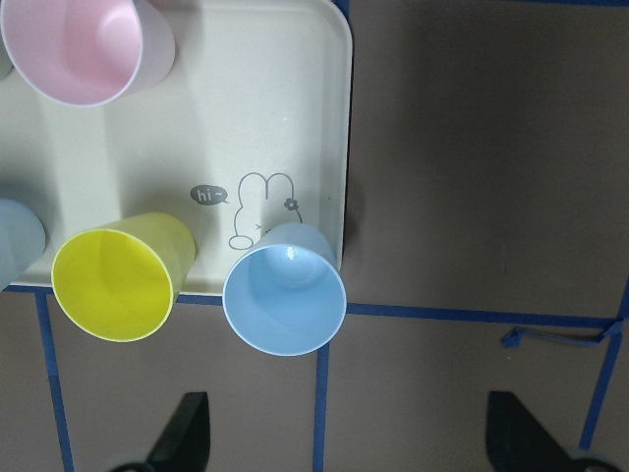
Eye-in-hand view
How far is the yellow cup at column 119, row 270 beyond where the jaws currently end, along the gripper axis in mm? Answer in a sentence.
The forward offset of the yellow cup at column 119, row 270 from the gripper's fingertips along the gripper's axis is 170 mm.
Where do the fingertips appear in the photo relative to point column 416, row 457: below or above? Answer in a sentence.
The fingertips appear above point column 416, row 457 in the photo.
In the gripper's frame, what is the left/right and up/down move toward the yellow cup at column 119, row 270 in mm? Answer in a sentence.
To center the yellow cup at column 119, row 270 on the tool axis, the gripper moves 156 mm left and 14 mm up.
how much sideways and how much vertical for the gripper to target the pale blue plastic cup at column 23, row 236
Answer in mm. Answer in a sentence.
The end effector points straight at the pale blue plastic cup at column 23, row 236 after shifting 226 mm left and 39 mm up.
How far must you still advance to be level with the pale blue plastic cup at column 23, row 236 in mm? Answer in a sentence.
Counting only the direction the gripper points, the pale blue plastic cup at column 23, row 236 is ahead of the jaw tips by 172 mm.
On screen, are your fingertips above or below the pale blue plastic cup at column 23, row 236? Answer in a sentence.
In the photo, the fingertips are below the pale blue plastic cup at column 23, row 236.
